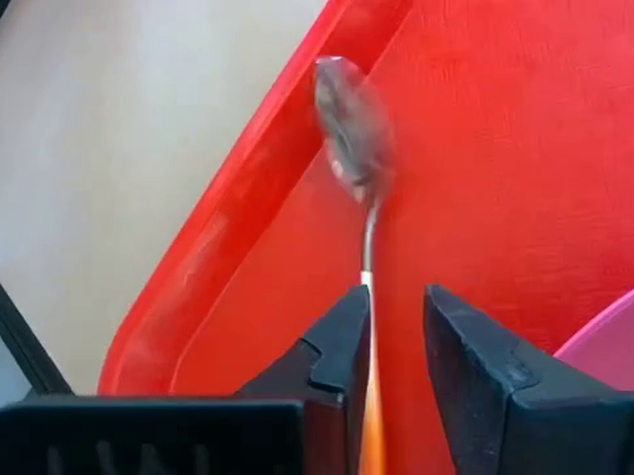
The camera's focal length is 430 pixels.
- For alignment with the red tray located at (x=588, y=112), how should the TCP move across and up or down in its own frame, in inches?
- Right 2.5 inches; up 1.7 inches.
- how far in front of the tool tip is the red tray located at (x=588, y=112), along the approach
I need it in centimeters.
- 5.3 centimeters.
